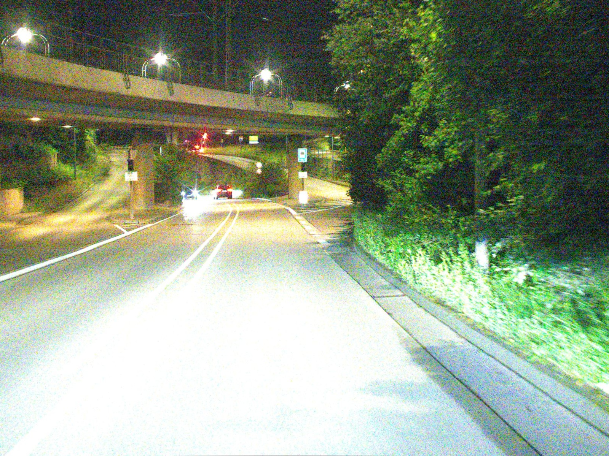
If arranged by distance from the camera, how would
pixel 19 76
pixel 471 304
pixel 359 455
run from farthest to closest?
pixel 19 76 → pixel 471 304 → pixel 359 455

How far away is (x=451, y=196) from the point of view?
72.9 feet

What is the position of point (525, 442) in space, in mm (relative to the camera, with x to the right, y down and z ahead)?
(1413, 1360, 8359)

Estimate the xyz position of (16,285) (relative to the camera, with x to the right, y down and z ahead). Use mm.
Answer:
(-4946, 985, 22324)

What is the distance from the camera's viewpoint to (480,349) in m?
13.4

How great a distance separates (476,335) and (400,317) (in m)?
2.80

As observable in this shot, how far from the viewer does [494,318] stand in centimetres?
1377

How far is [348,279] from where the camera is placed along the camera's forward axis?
2425 cm

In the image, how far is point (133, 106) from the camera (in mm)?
65937

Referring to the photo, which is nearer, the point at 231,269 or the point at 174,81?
the point at 231,269

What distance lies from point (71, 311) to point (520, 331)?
282 inches

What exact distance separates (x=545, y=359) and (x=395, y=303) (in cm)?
803

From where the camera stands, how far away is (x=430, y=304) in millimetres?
18740

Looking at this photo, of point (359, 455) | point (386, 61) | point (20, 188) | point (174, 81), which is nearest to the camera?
point (359, 455)

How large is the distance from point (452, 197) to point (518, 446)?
1427cm

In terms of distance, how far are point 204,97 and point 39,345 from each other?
57819 mm

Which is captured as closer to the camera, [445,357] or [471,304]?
[445,357]

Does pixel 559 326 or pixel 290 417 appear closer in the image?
pixel 290 417

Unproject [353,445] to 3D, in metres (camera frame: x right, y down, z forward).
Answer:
(0.30, 1.36, 8.20)

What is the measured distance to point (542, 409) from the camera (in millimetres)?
9648

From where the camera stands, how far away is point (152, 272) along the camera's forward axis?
26.0 m

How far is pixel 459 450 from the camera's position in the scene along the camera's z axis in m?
8.10

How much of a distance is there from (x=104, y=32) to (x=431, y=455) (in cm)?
5067
